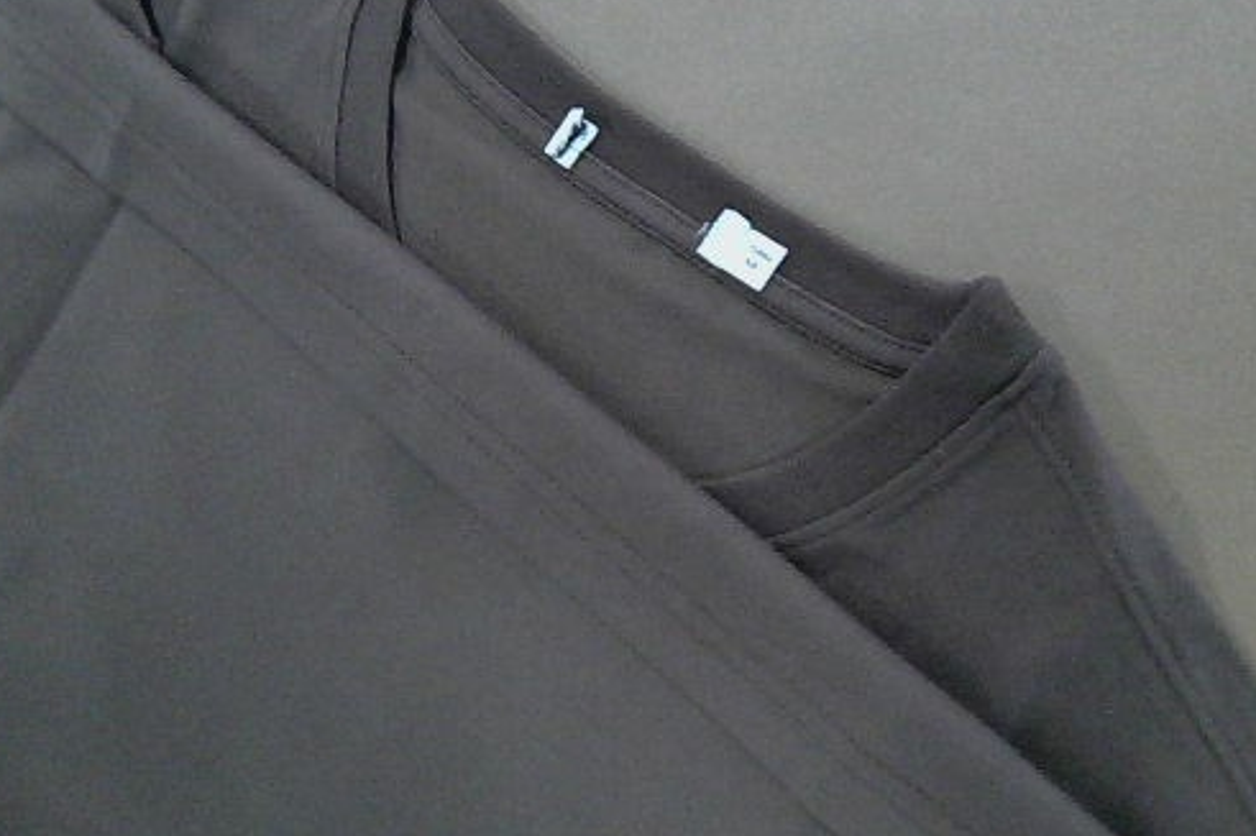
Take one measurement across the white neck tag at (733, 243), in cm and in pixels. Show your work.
True span ~ 1.9 cm
Edges: (710, 228), (773, 270)
Apparent span = sqrt((773 - 710)**2 + (270 - 228)**2) = 76 px
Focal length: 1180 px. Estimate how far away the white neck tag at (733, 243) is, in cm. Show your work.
Distance = focal length * true span / apparent span = 1180 * 1.9 / 76 = 29.5 cm
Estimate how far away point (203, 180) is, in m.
0.329
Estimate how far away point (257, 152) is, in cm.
32.3
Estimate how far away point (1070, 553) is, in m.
0.262
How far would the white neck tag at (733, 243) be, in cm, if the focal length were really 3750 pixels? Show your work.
Distance = focal length * true span / apparent span = 3750 * 1.9 / 76 = 93.8 cm
